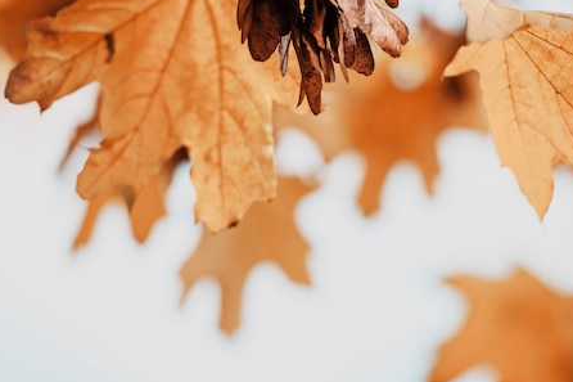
Of the maple leaf seen at (161, 73) and the brown dried leaf seen at (251, 250), which has the smaller depth?
Answer:
maple leaf
Of point (431, 170) and point (261, 250), which has the smaller depth?
Answer:
point (261, 250)
Of point (129, 172) and point (298, 255), which has the smaller depth?
Answer:
point (129, 172)
How far do you reckon the brown dried leaf seen at (251, 250) is from point (129, 172)? In centimetres, please.
Answer:
20.4
Please give distance of the maple leaf seen at (161, 73) from point (298, 255). In centimetres, please.
Answer:
20.8
